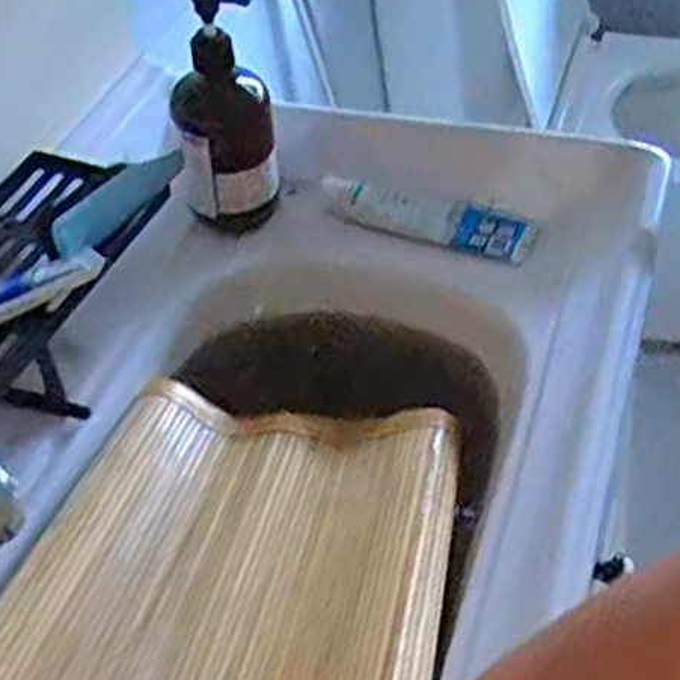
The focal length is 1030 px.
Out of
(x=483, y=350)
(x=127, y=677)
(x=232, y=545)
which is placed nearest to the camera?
(x=127, y=677)

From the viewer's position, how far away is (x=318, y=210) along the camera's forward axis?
822 millimetres

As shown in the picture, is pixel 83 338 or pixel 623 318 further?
pixel 83 338

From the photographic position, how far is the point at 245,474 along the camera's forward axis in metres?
0.712

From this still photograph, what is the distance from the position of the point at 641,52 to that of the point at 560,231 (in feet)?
3.615

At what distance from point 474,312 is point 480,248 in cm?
6.1

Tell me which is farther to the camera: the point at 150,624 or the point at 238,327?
the point at 238,327

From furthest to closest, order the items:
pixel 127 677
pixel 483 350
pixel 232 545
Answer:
pixel 483 350, pixel 232 545, pixel 127 677

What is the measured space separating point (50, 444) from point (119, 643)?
0.152m

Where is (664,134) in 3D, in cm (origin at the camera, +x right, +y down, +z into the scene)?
(61.3, -38.5, 187.9)

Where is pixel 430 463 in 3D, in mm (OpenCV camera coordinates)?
(60, 80, 683)

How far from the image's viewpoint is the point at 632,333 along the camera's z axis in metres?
0.707

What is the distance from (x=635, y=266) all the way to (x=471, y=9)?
0.844 metres

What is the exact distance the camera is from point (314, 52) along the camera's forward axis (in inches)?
48.15

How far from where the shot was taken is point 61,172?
30.70 inches

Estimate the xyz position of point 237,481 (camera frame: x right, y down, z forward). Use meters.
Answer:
(-0.066, 0.091, 0.708)

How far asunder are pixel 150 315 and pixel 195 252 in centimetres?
6.7

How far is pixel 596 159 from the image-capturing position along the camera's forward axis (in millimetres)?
772

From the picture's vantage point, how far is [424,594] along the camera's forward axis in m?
0.612

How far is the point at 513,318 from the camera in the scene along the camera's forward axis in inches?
28.91

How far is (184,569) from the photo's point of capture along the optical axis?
0.660 m

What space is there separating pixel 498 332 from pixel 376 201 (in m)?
0.150

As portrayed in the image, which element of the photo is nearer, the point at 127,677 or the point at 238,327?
the point at 127,677
